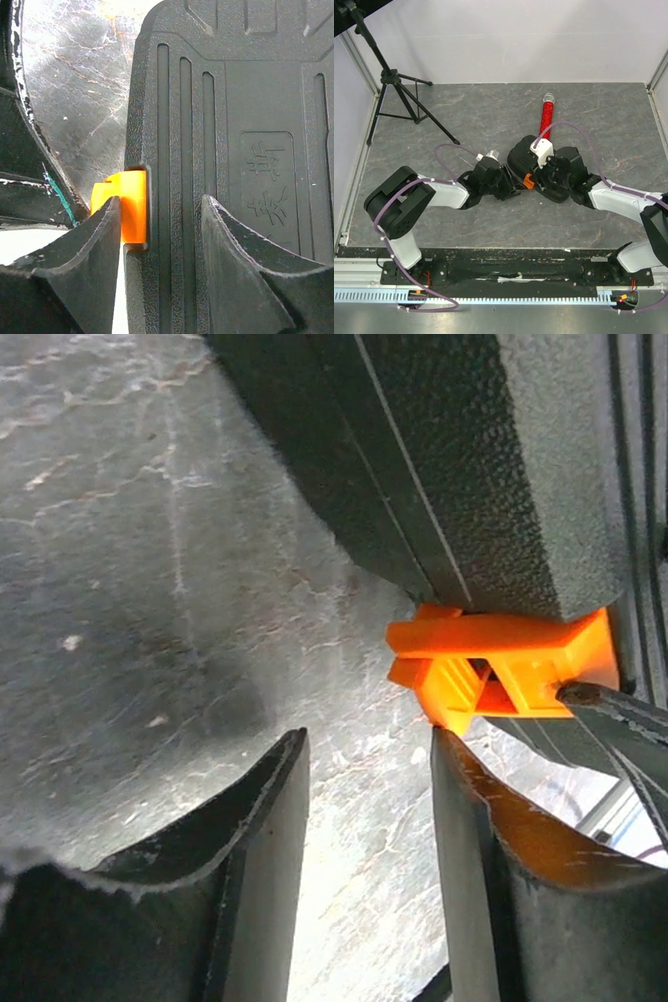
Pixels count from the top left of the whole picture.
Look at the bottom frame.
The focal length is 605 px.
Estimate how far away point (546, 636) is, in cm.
12.0
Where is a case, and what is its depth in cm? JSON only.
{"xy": [503, 460], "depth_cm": 8.8}
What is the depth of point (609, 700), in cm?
12.7
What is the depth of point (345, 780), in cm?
18.6
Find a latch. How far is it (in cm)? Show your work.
Pixel: (503, 668)
Opposite edges: (390, 670), (616, 670)
Apparent size = 616 − 390 = 226 px
Real size ≈ 5.2 cm
Depth = focal length × real size ÷ apparent size = 605 × 5.2 ÷ 226 = 13.9 cm
